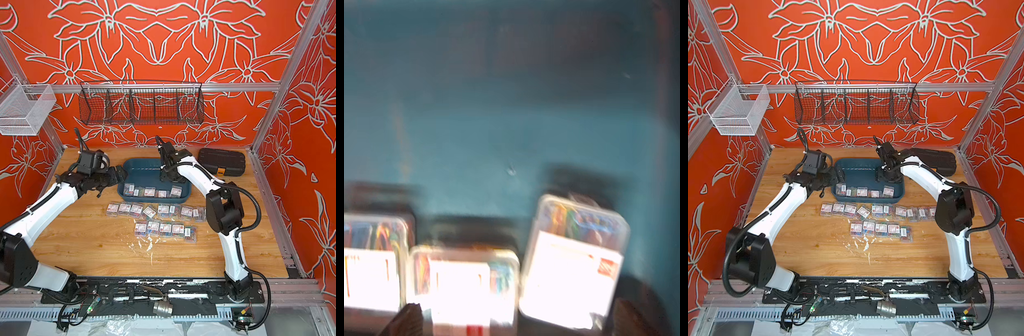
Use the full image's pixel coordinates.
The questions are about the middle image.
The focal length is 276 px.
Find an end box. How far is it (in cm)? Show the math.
Position in the image: (573, 261)
Edges: (557, 325), (587, 204)
Span in pixels = √((587 - 557)² + (325 - 204)²) = 125 px
True span ≈ 7.3 cm
Distance = focal length · true span / span in pixels = 276 · 7.3 / 125 = 16.1 cm
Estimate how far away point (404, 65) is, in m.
0.18
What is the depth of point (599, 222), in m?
0.16
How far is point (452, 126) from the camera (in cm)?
18.4
